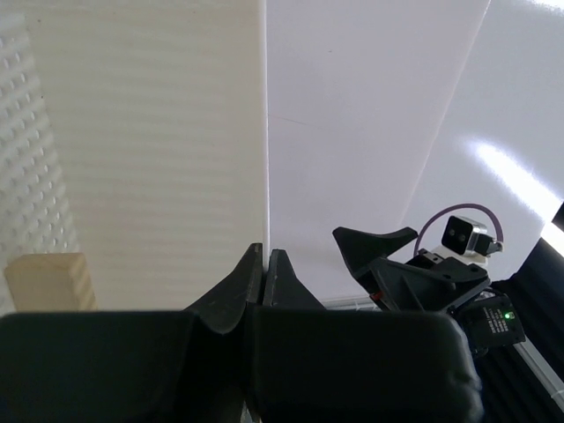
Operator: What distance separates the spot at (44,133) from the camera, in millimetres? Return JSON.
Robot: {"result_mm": 181}
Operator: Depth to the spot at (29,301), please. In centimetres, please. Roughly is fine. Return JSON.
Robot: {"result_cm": 20}
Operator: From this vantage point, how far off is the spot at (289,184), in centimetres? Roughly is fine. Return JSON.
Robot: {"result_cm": 68}
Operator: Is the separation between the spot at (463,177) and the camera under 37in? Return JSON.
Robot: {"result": true}
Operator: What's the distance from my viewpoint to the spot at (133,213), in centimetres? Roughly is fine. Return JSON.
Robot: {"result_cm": 20}
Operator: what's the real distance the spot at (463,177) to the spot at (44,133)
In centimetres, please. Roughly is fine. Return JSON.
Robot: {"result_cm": 77}
